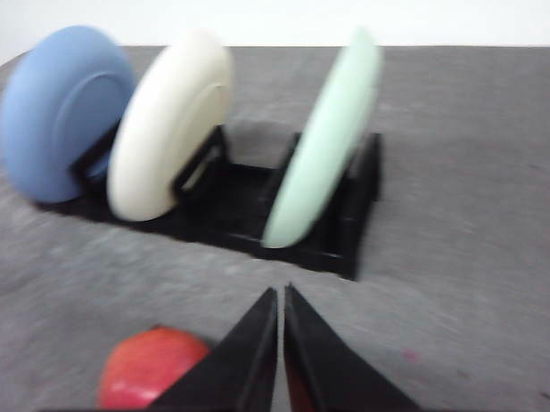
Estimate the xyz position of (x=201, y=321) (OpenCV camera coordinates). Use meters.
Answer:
(-0.064, 0.101, 0.353)

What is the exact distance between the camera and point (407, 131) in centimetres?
50.0

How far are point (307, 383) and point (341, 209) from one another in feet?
0.829

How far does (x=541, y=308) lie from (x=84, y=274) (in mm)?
413

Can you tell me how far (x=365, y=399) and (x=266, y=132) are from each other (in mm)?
497

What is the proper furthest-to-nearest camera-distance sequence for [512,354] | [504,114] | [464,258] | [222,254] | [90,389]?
[504,114], [222,254], [464,258], [90,389], [512,354]

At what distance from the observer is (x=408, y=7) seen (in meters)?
0.625

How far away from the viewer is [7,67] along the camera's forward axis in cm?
87.0

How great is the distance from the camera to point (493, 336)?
0.304 m

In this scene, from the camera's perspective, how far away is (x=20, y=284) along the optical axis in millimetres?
416

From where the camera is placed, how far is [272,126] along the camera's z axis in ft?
1.818

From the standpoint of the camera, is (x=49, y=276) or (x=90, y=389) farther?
(x=49, y=276)

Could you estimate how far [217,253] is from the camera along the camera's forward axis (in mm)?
406

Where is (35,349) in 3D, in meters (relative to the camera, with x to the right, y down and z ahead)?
(-0.211, 0.126, 0.358)

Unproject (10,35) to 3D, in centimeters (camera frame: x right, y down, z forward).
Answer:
(-63.7, -41.2, 97.5)

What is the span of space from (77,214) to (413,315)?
1.236ft

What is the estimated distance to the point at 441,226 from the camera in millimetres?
386

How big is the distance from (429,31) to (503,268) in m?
0.445

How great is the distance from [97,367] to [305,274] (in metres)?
0.191

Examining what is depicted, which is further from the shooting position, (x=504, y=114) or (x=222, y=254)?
(x=504, y=114)

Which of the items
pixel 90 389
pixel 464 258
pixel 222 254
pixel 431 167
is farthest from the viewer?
pixel 431 167

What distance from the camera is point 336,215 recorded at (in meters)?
0.329

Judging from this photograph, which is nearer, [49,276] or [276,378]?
[276,378]
